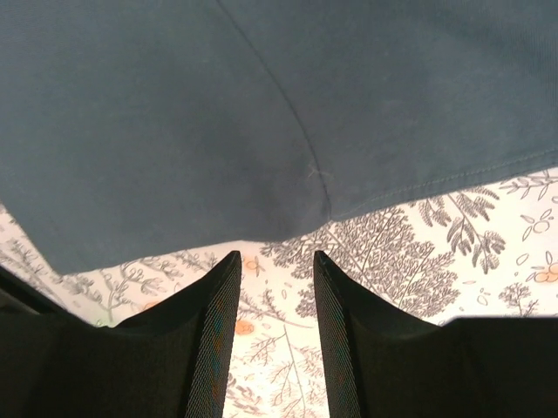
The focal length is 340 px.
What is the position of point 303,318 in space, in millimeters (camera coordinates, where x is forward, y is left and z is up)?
(245, -18, -75)

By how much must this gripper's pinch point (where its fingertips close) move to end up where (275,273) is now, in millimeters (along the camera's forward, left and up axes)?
(72, 1, -20)

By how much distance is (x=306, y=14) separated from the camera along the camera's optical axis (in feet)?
0.439

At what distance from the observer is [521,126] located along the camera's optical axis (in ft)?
0.502

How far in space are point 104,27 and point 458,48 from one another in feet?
0.479

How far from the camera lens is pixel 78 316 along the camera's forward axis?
267mm

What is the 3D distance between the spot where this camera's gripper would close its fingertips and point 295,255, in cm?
6.2

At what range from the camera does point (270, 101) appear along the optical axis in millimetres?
155

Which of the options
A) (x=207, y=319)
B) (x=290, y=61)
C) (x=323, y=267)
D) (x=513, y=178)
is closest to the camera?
(x=207, y=319)

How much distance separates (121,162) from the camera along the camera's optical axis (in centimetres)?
18.0

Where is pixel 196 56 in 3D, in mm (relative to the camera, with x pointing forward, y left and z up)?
(146, 36, 67)

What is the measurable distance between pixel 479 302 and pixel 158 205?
0.211 m

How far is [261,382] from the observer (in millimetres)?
304

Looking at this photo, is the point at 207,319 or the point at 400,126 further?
the point at 400,126

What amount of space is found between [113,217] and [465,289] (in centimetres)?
22.2

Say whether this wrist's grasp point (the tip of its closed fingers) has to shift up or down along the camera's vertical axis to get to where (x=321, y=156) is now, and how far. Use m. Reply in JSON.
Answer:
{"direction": "up", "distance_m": 0.047}

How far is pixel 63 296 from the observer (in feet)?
0.827

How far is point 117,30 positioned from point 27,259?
0.174 metres

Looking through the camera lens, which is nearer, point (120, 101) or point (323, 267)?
point (323, 267)

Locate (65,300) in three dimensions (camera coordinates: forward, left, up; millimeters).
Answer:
(255, 160, -65)

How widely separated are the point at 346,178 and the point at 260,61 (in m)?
0.070

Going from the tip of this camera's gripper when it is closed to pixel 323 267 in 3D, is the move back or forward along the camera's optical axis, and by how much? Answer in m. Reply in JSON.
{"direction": "back", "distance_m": 0.029}

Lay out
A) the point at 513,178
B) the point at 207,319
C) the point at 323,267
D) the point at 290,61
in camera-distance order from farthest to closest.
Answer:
1. the point at 513,178
2. the point at 290,61
3. the point at 323,267
4. the point at 207,319

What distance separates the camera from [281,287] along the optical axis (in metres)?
0.228

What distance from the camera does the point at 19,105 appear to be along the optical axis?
0.543 ft

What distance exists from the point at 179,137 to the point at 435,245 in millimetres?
153

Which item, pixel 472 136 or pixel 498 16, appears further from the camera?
pixel 472 136
